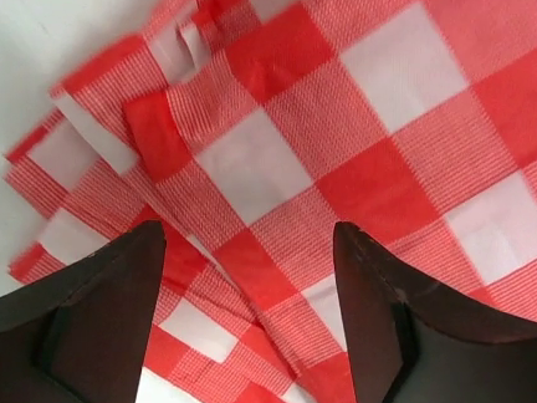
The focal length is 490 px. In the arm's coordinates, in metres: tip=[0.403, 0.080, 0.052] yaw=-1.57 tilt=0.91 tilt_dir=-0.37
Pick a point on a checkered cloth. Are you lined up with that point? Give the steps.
Checkered cloth: at (424, 60)
Where the gripper would land if lowered straight down: (233, 224)
Error right in the picture ≈ 0.047 m
Error up in the picture ≈ 0.052 m
Picture right, in the arm's axes = (cos(yaw), sin(yaw)) = (cos(-1.57), sin(-1.57)) = (0.001, -1.000)
Picture up, in the arm's axes = (-sin(yaw), cos(yaw)) = (1.000, 0.001)
Move = error right · picture right + error up · picture up = 0.047 · (0.001, -1.000) + 0.052 · (1.000, 0.001) = (0.052, -0.047) m
New position = tip + move = (0.403, 0.080) + (0.052, -0.047) = (0.455, 0.033) m
Length of the move = √(0.052² + (-0.047)²) = 0.070 m
Lined up (within 0.02 m)? 0.070 ≥ 0.02, so no
